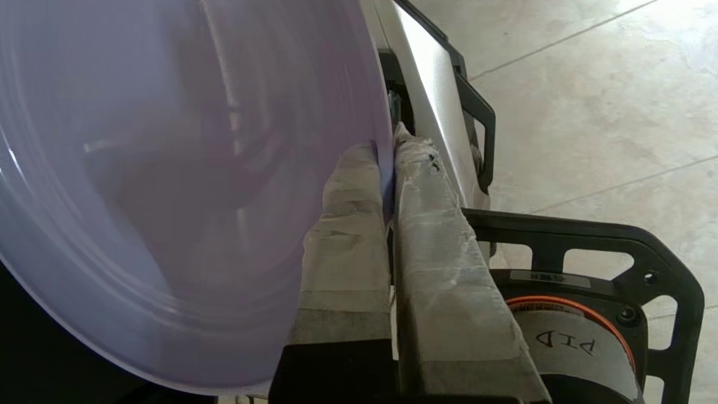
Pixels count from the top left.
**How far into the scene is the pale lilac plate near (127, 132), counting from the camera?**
~19.4 cm

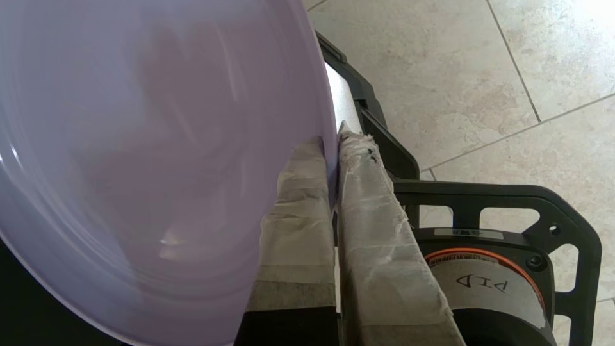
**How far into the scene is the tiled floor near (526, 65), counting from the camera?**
~61.6 cm

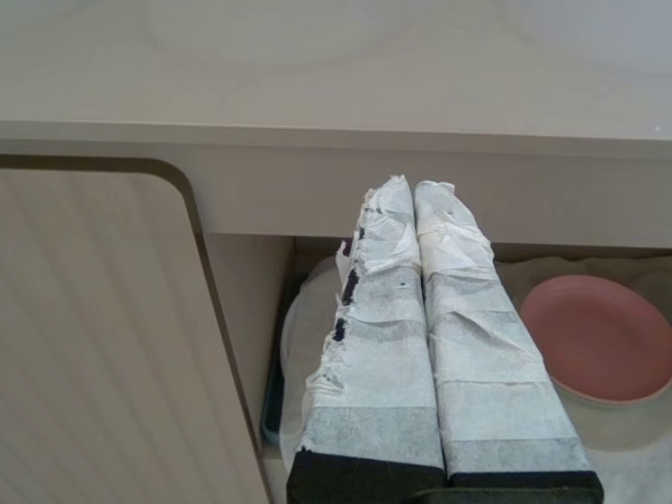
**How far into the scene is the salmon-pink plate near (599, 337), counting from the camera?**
~73.5 cm

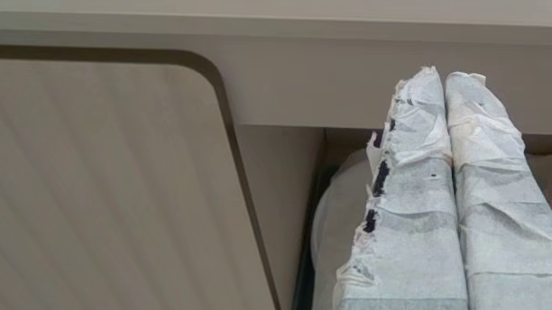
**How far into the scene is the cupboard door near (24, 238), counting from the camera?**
~59.4 cm

